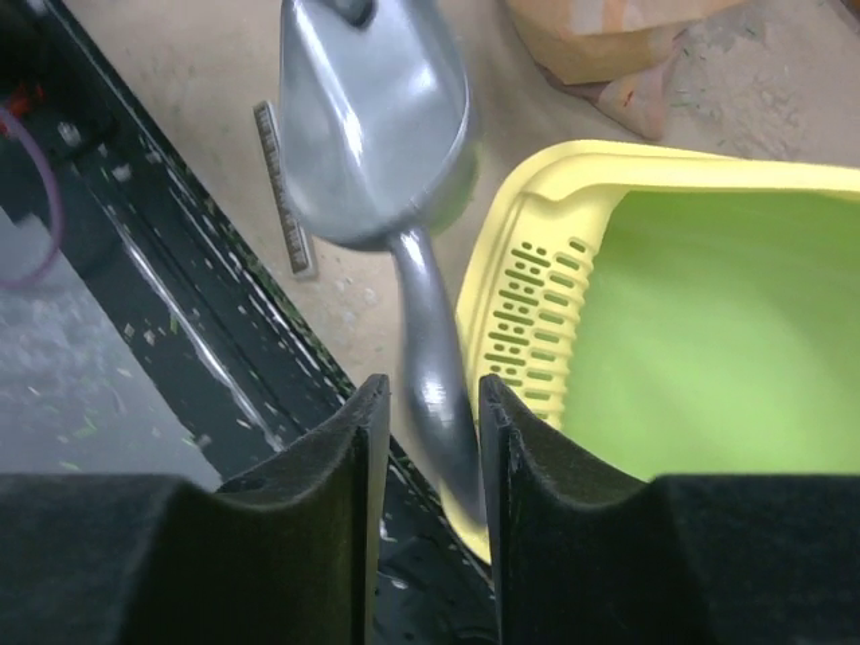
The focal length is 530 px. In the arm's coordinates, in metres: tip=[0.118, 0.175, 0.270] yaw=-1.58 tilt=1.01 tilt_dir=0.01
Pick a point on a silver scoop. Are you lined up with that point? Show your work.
Silver scoop: pixel (378, 110)
Spot straight below the gripper: (437, 386)
Error right in the picture ≈ -0.023 m
Error up in the picture ≈ 0.105 m
Picture right, in the arm's axes = (cos(yaw), sin(yaw)) = (cos(-1.58), sin(-1.58)) = (-0.009, -1.000)
Picture up, in the arm's axes = (-sin(yaw), cos(yaw)) = (1.000, -0.009)
Move = error right * picture right + error up * picture up = -0.023 * (-0.009, -1.000) + 0.105 * (1.000, -0.009) = (0.105, 0.022) m
New position = tip + move = (0.118, 0.175) + (0.105, 0.022) = (0.223, 0.197) m
Length of the move = sqrt(0.105^2 + 0.022^2) = 0.107 m
Lined up (within 0.02 m)? 0.107 >= 0.02, so no
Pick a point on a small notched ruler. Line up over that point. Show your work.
Small notched ruler: pixel (300, 247)
Spot straight below the gripper: (437, 386)
Error right in the picture ≈ -0.117 m
Error up in the picture ≈ 0.112 m
Picture right, in the arm's axes = (cos(yaw), sin(yaw)) = (cos(-1.58), sin(-1.58)) = (-0.009, -1.000)
Picture up, in the arm's axes = (-sin(yaw), cos(yaw)) = (1.000, -0.009)
Move = error right * picture right + error up * picture up = -0.117 * (-0.009, -1.000) + 0.112 * (1.000, -0.009) = (0.113, 0.116) m
New position = tip + move = (0.118, 0.175) + (0.113, 0.116) = (0.231, 0.291) m
Length of the move = sqrt(0.113^2 + 0.116^2) = 0.162 m
Lined up to begin with (within 0.02 m)? 0.162 >= 0.02, so no
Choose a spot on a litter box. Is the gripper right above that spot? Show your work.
Litter box: pixel (706, 352)
Spot straight below the gripper: (437, 386)
Error right in the picture ≈ 0.195 m
Error up in the picture ≈ 0.028 m
Picture right, in the arm's axes = (cos(yaw), sin(yaw)) = (cos(-1.58), sin(-1.58)) = (-0.009, -1.000)
Picture up, in the arm's axes = (-sin(yaw), cos(yaw)) = (1.000, -0.009)
Move = error right * picture right + error up * picture up = 0.195 * (-0.009, -1.000) + 0.028 * (1.000, -0.009) = (0.026, -0.195) m
New position = tip + move = (0.118, 0.175) + (0.026, -0.195) = (0.144, -0.020) m
Length of the move = sqrt(0.026^2 + (-0.195)^2) = 0.197 m
Lined up (within 0.02 m)? 0.197 >= 0.02, so no
